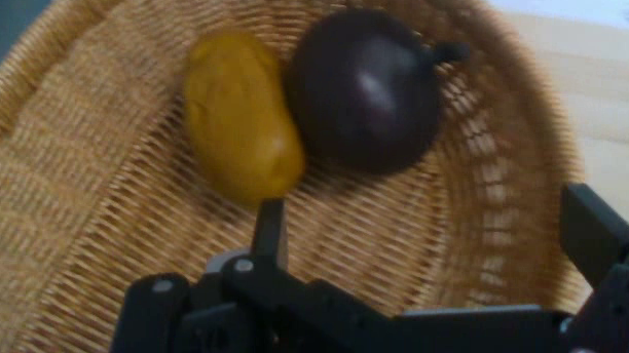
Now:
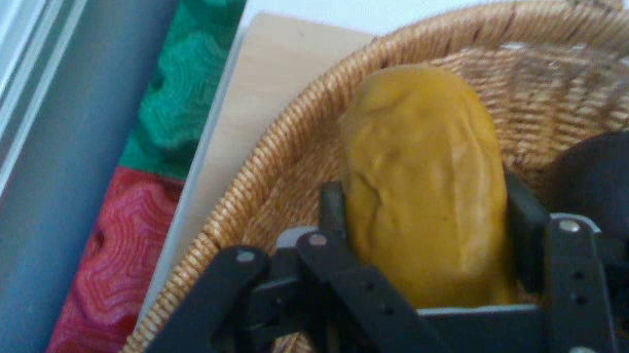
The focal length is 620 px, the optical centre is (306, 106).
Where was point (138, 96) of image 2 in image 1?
hidden
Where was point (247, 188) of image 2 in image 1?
[9, 79]
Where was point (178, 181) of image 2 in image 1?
hidden
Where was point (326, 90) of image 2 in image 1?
[76, 0]
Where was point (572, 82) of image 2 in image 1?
out of view
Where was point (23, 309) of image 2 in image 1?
out of view
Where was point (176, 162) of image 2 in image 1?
hidden
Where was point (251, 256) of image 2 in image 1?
on the gripper
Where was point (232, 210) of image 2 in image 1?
out of view
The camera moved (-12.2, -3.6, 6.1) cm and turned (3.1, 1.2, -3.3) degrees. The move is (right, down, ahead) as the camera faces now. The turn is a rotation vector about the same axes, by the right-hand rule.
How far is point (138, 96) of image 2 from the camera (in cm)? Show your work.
In image 1: hidden, so can't triangulate
Estimated depth ≈ 58.9 cm
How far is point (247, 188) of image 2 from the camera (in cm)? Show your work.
In image 1: (9, 79)
Lens distortion: small
Without the rotation = (9, 79) rotated by (-3.1, -1.2, 3.3) degrees = (-6, 95)
Disparity in x = -6 − 247 = -253 px
Pixels from centre = -6 − 306 = -312 px
Depth = (focal length × move right − pixels from centre × move ahead) / disparity = (620 × (-12.2) − (-312) × 6.1) / (-253) = (-7564 − (-1903.2)) / (-253) = -5660.8 / (-253) = 22.4 cm
